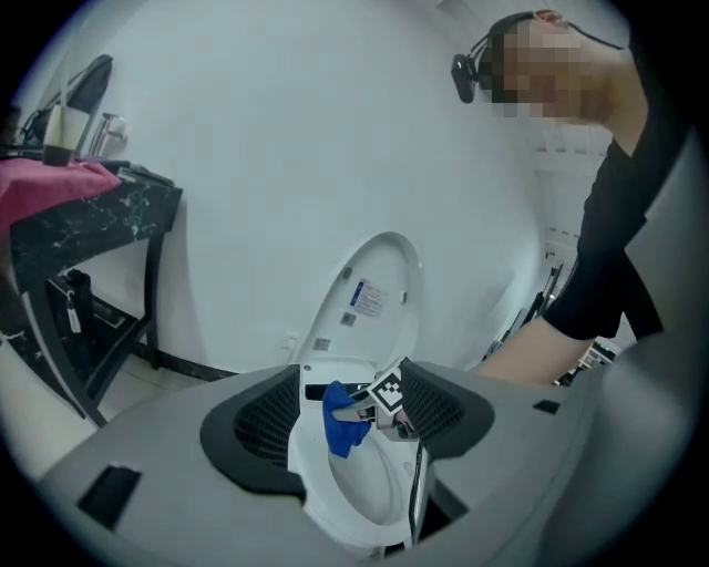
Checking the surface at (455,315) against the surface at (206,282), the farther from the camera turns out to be the surface at (455,315).
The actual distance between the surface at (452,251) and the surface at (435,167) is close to 14.7 in.
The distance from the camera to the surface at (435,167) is 21.7 in.
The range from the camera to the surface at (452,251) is 27.6 in.
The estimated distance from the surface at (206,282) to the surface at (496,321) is 67.1 in.
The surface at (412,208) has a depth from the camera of 21.8 in.
